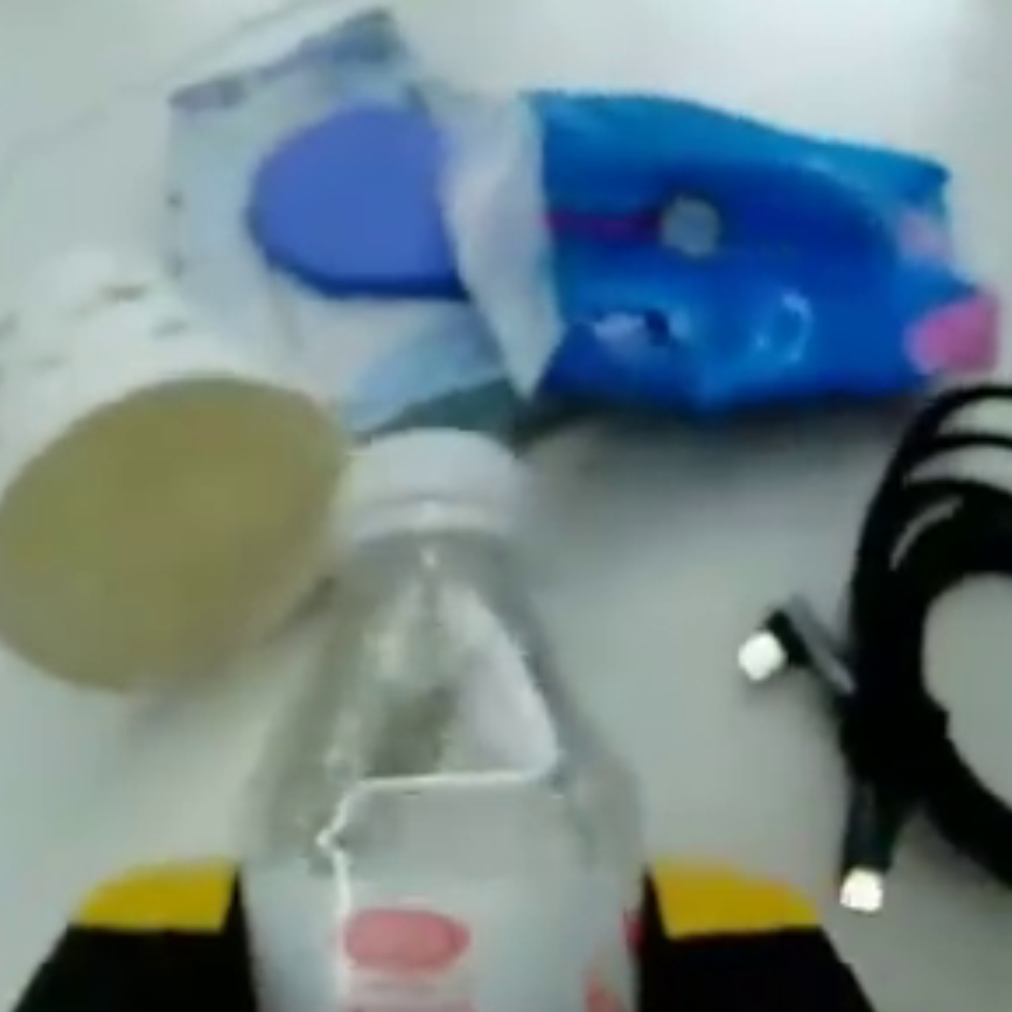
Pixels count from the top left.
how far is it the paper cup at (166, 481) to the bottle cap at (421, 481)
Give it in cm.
4.2 cm.
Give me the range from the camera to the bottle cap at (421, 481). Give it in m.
0.122 m.
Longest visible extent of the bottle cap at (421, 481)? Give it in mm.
30 mm.
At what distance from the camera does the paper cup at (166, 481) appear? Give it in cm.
11.5 cm.
